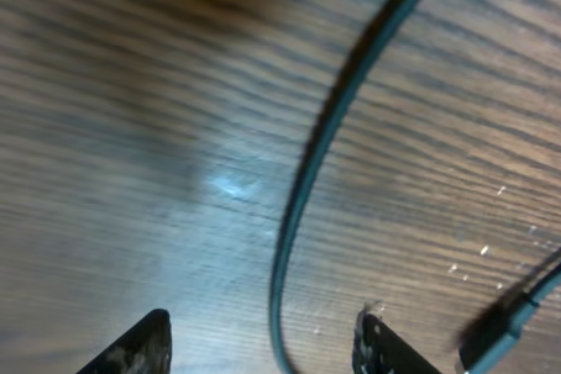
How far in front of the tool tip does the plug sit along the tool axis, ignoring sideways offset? About 3.2 centimetres.
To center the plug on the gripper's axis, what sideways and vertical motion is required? Right by 8.0 centimetres and down by 3.8 centimetres.
